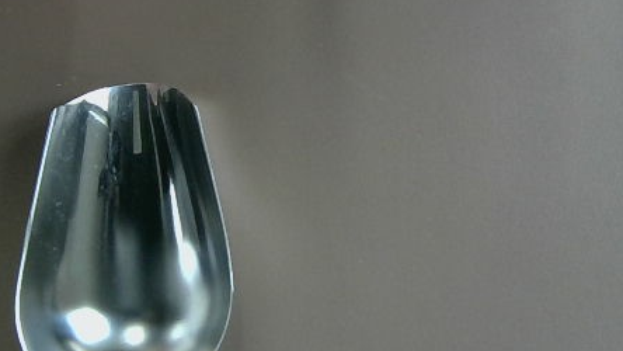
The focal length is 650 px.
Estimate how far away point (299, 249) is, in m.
0.326
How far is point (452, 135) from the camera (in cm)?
32.7
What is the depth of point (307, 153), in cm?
32.6
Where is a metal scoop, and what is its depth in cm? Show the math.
Location: (124, 246)
Edges: (23, 246), (231, 278)
Apparent span = √((231 − 23)² + (278 − 246)²) = 210 px
Actual span ≈ 9.5 cm
Distance from the camera = focal length × actual span / apparent span = 650 × 9.5 / 210 = 29.4 cm
